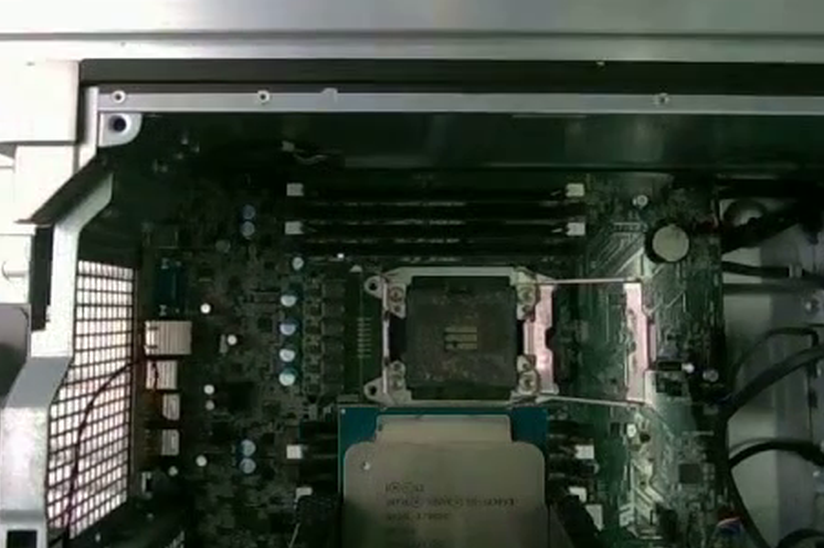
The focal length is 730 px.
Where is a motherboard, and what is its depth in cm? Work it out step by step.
Pixel: (443, 309)
Endpoints: (147, 403), (713, 403)
Span in pixels = 713 − 147 = 566 px
Physical span ≈ 29.8 cm
Depth = focal length × physical span / span in pixels = 730 × 29.8 / 566 = 38.4 cm
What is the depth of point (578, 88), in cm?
24.9
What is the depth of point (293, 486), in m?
0.38
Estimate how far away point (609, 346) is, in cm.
39.0
